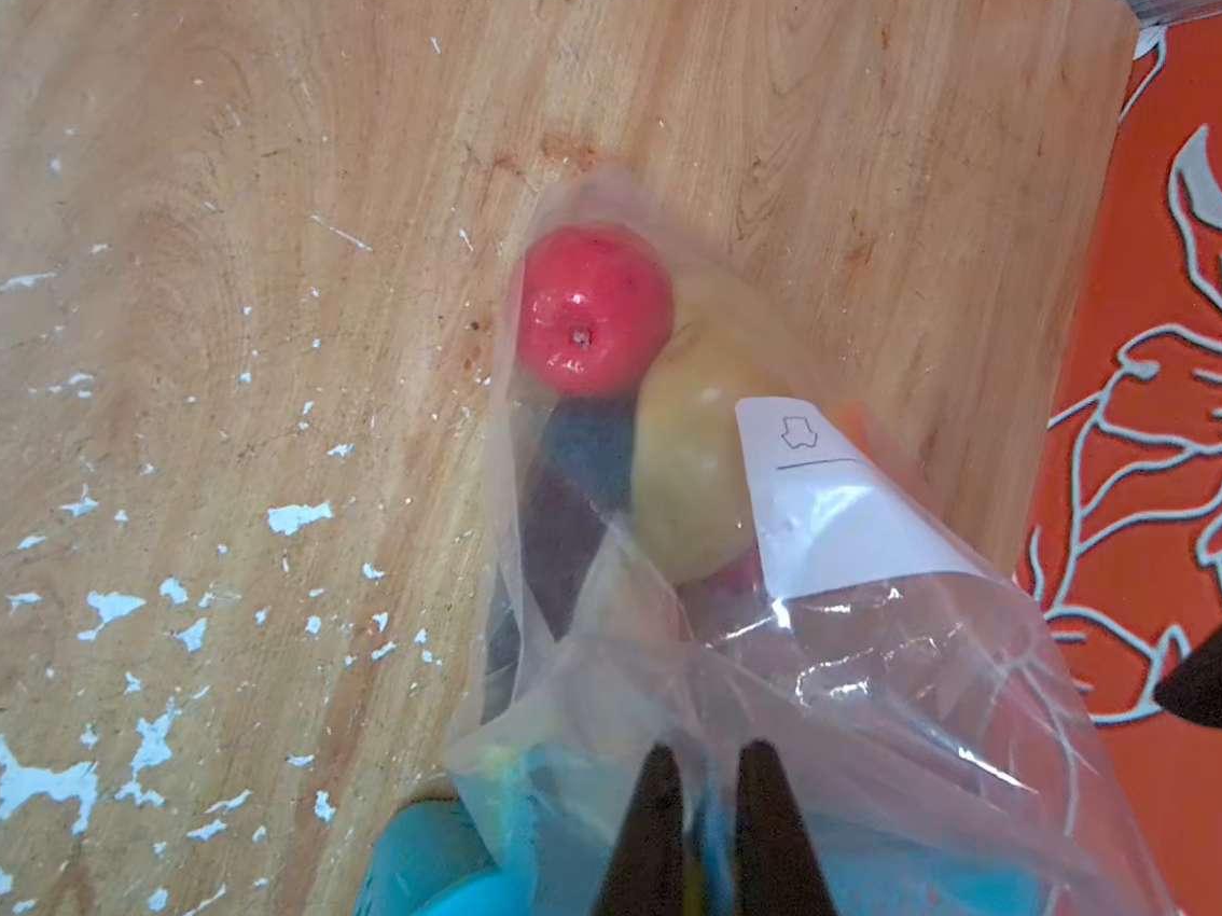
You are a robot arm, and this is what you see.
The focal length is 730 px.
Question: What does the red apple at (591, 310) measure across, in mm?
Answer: My estimate is 59 mm.

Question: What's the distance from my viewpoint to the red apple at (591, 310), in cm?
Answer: Depth: 26.9 cm.

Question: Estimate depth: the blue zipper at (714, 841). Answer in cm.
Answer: Estimated at 8.5 cm.

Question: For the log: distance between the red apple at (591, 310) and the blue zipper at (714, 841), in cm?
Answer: The distance is about 20.2 cm.

